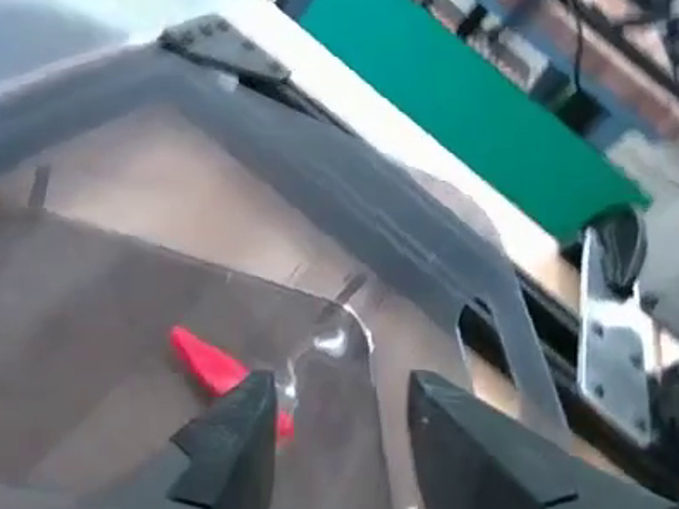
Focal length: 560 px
The side of the gripper that the grey bin near (143, 203) is on is the left.
Counting only the direction the gripper points, the grey bin near (143, 203) is ahead of the jaw tips by 158 millimetres.
